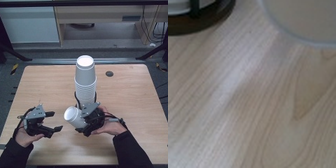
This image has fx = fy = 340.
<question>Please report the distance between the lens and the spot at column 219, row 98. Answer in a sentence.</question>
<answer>The picture puts the spot at column 219, row 98 at a depth of 22.9 cm.</answer>
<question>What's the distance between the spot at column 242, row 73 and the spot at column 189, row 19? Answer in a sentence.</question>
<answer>As the crow flies, the spot at column 242, row 73 to the spot at column 189, row 19 is 5.7 cm.</answer>
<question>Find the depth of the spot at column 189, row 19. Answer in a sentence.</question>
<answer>The spot at column 189, row 19 sits 24.7 cm from the camera.</answer>
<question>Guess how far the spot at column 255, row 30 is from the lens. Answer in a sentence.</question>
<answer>The distance from the camera to the spot at column 255, row 30 comes out to 26.3 cm.</answer>
